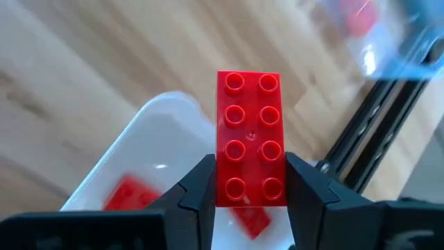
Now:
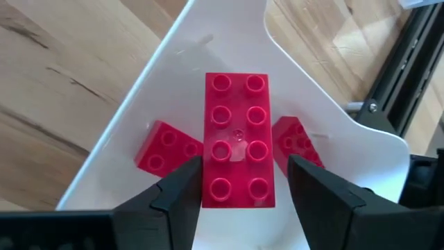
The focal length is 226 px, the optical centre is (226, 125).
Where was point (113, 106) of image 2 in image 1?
[91, 159]
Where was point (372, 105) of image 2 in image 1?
[324, 166]
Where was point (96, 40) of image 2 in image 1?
[84, 110]
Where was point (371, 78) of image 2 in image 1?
[332, 138]
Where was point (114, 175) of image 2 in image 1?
hidden
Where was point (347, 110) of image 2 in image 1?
hidden
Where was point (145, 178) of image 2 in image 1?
hidden
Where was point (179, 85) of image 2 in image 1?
[147, 144]
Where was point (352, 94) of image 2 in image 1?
[312, 152]
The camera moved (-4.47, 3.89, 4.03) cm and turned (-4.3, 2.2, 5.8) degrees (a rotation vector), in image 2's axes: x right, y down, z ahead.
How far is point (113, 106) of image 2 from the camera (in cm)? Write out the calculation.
In image 1: (91, 159)
Lens distortion: small
With the camera's turn undone = (91, 159) rotated by (4.3, -2.2, -5.8) degrees = (84, 156)
Shift in y = 156 - 106 = 50 px
Pixels from centre = 156 - 125 = 31 px
Depth = (focal length * move down - pixels from centre * move ahead) / shift = (226 * 3.89 - 31 * 4.03) / 50 = (879.14 - 124.93) / 50 = 754.21 / 50 = 15.1 cm
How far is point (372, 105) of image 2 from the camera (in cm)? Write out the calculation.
In image 1: (324, 166)
Lens distortion: small
With the camera's turn undone = (324, 166) rotated by (4.3, -2.2, -5.8) degrees = (316, 139)
Shift in x = 316 - 372 = -56 px
Pixels from centre = 316 - 226 = 90 px
Depth = (focal length * move right - pixels from centre * move ahead) / shift = (226 * (-4.47) - 90 * 4.03) / (-56) = (-1010.22 - 362.7) / (-56) = -1372.92 / (-56) = 24.5 cm
